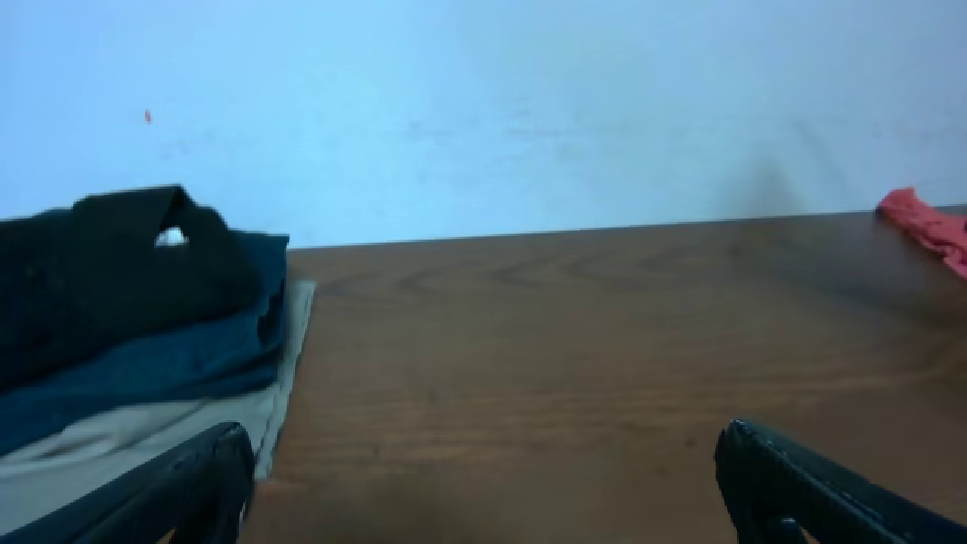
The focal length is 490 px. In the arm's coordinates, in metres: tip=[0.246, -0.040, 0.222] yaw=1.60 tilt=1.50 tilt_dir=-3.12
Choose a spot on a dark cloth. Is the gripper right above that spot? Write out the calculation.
Dark cloth: at (98, 289)
Spot straight below the gripper: below the image
Offset right in the image: about -0.274 m
Offset up in the image: about 0.233 m
Image right, in the arm's axes = (cos(yaw), sin(yaw)) = (cos(1.60), sin(1.60)) = (-0.029, 1.000)
Image up, in the arm's axes = (-sin(yaw), cos(yaw)) = (-1.000, -0.029)
Move = offset right * image right + offset up * image up = -0.274 * (-0.029, 1.000) + 0.233 * (-1.000, -0.029) = (-0.225, -0.281) m
Goal = tip + move = (0.246, -0.040) + (-0.225, -0.281) = (0.021, -0.321) m
Length of the move = sqrt((-0.225)^2 + (-0.281)^2) = 0.360 m
Lined up (within 0.02 m)? 0.360 >= 0.02, so no
